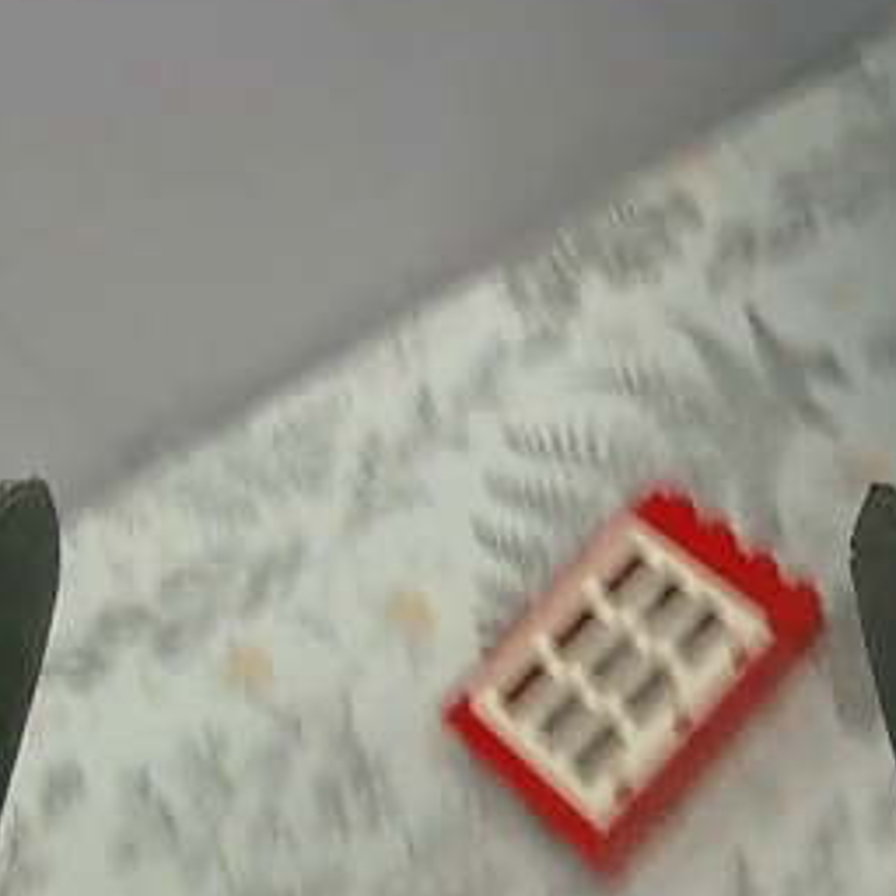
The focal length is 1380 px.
Query: The white grid narrower than 0.2 meters?
Result: Yes
Query: Must the white grid go left or right to be in the horizontal centre of the picture?
Result: left
